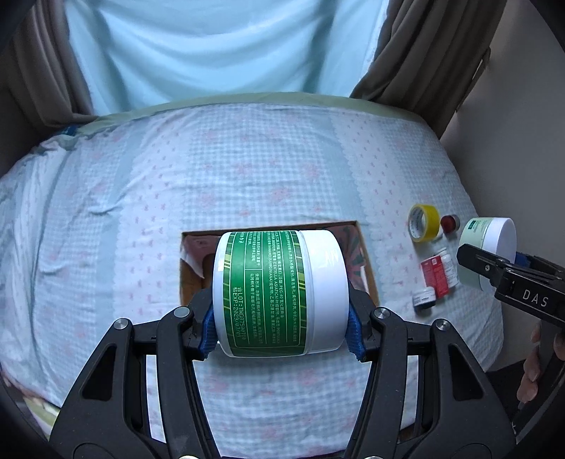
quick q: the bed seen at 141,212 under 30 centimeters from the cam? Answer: No.
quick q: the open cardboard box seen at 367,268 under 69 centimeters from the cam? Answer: Yes.
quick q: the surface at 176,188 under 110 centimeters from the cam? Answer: Yes.
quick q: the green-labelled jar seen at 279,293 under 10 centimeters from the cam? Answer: Yes.
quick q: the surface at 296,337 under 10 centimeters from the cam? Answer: Yes.
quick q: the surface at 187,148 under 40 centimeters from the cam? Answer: No.
